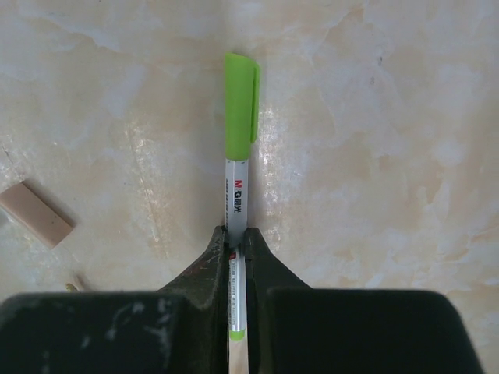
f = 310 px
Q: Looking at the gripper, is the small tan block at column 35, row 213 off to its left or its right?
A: left
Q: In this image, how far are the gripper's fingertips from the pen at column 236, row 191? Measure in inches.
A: about 0.9 in
